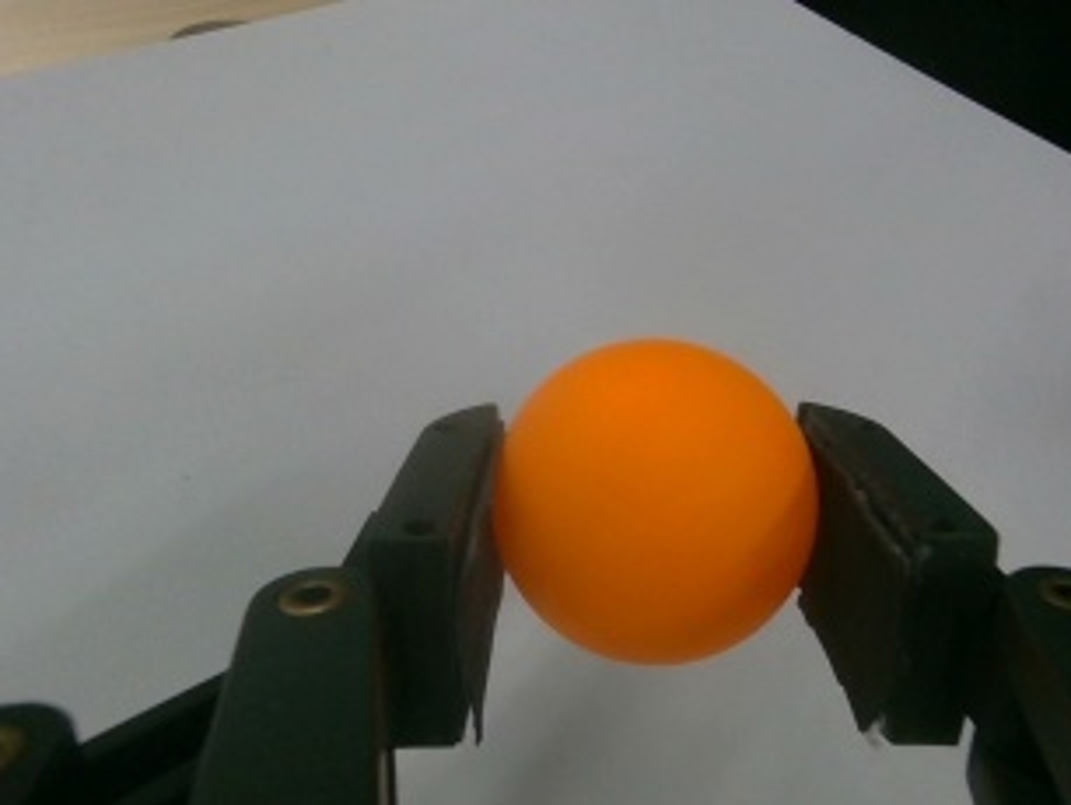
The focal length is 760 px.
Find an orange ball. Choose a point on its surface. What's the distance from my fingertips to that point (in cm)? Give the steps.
Where the fingertips would meet: pixel (639, 470), depth ≈ 11.4 cm
Orange ball: pixel (652, 509), depth ≈ 7.1 cm
Ahead = object depth - fingertip depth = 7.1 - 11.4 = -4.3 cm
Right of the fingertips ≈ -0.2 cm
Down from the fingertips ≈ 0.1 cm
Distance = sqrt(ahead^2 + right^2 + down^2) = sqrt((-4.3)^2 + (-0.2)^2 + 0.1^2) = 4.3 cm
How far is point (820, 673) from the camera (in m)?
0.167
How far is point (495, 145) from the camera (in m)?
0.264
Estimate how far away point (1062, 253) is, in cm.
29.6
